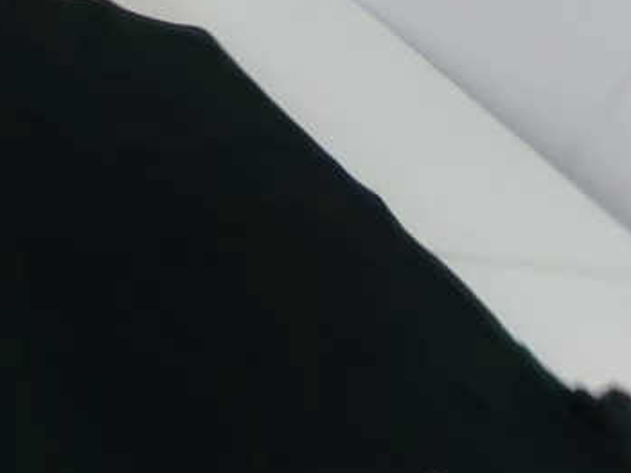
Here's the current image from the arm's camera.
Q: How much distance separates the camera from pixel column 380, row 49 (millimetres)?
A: About 1091 mm.
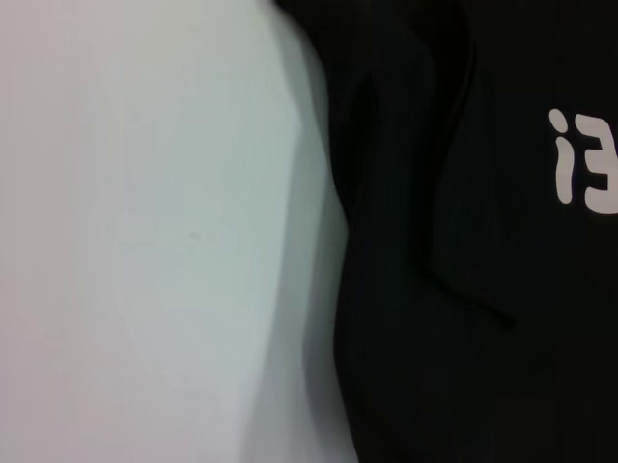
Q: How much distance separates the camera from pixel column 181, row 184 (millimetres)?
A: About 192 mm.
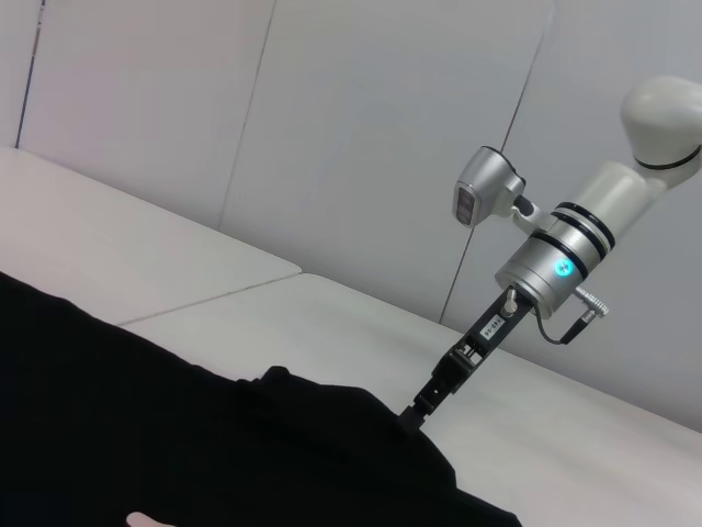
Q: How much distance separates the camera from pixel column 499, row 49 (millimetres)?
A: About 819 mm.
